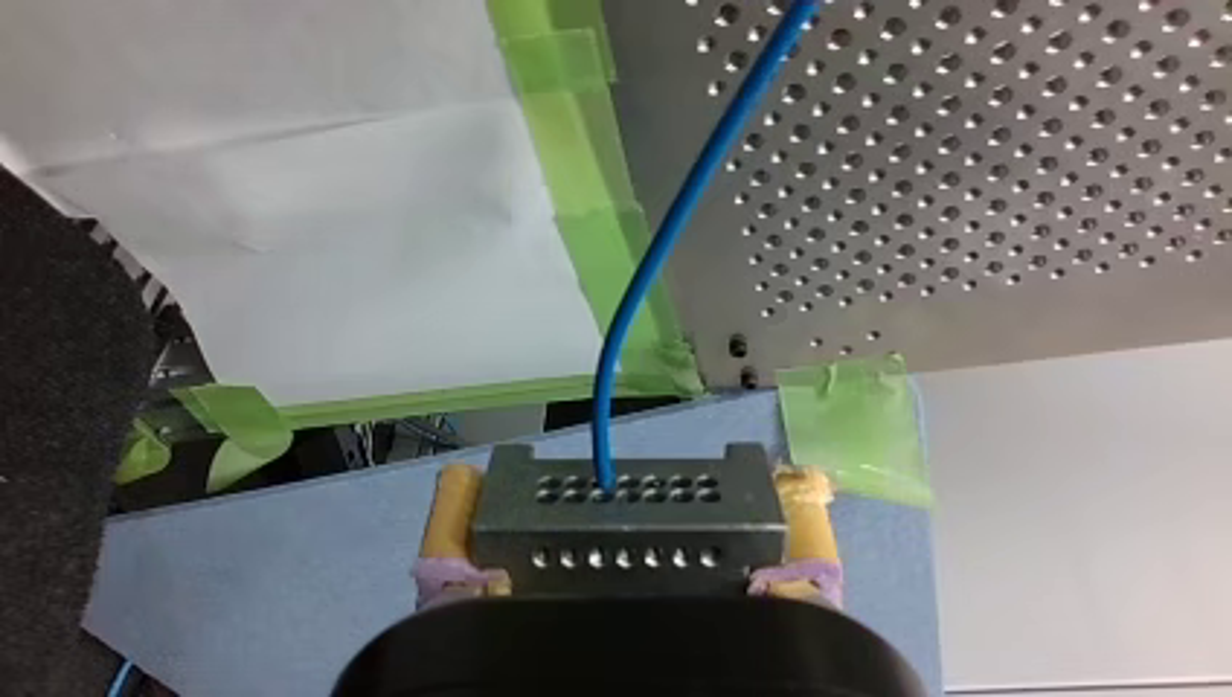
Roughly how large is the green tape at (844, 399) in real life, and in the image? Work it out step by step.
True span ~ 7.4 cm
Edge pixels: (791, 450), (917, 427)
Span in the image = sqrt((917 - 791)**2 + (450 - 427)**2) = 128 px
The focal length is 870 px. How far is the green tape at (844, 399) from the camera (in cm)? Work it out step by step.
Depth = focal length * true span / span in the image = 870 * 7.4 / 128 = 50.3 cm
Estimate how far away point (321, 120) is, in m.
0.387
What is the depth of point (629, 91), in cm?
35.8
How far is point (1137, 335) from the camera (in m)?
0.446
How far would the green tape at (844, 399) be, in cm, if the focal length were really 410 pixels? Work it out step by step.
Depth = focal length * true span / span in the image = 410 * 7.4 / 128 = 23.7 cm
